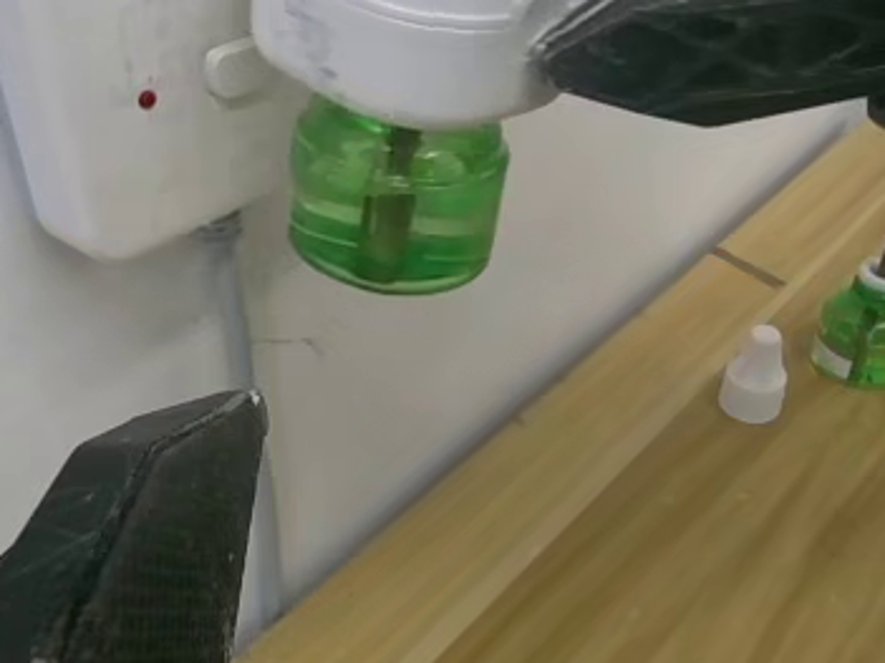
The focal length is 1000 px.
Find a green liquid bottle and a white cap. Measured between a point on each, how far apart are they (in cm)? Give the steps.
Green liquid bottle: pixel (394, 200), depth ≈ 18.3 cm
White cap: pixel (752, 376), depth ≈ 42.6 cm
Gap across the image ≈ 12.9 cm
Depth gap = 42.6 - 18.3 = 24.3 cm
Distance = √(gap across the image² + depth gap²) = √(12.9² + 24.3²) = 27.5 cm
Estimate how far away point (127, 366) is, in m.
0.261
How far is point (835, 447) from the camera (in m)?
0.416
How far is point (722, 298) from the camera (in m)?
0.502
